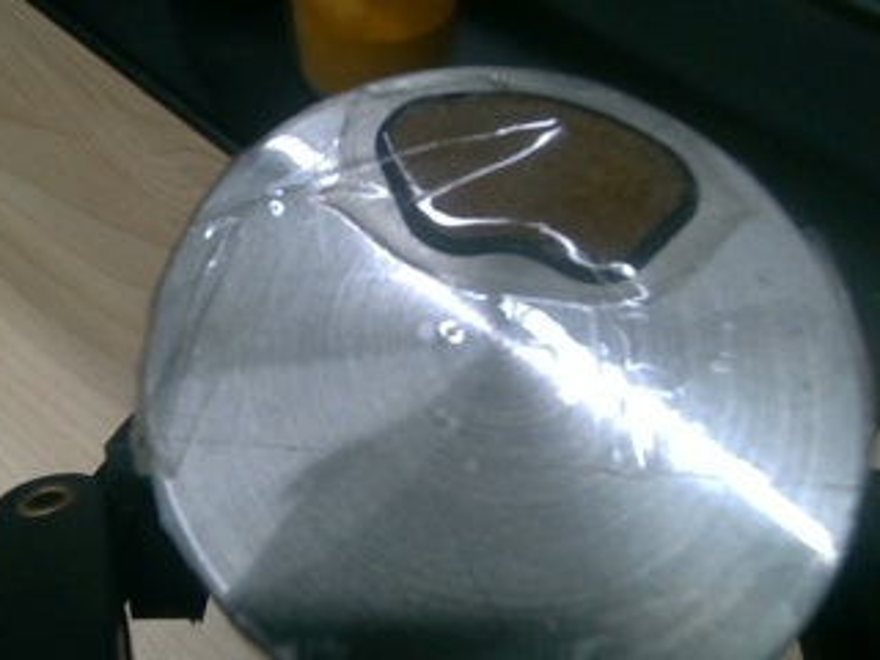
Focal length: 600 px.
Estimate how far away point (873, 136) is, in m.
0.227
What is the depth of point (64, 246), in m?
0.219
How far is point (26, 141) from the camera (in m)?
0.236
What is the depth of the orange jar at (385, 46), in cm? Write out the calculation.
Physical size ≈ 6.0 cm
Edge pixels: (298, 46), (449, 46)
Size in pixels = 449 - 298 = 151 px
Depth = focal length * physical size / size in pixels = 600 * 6.0 / 151 = 23.8 cm
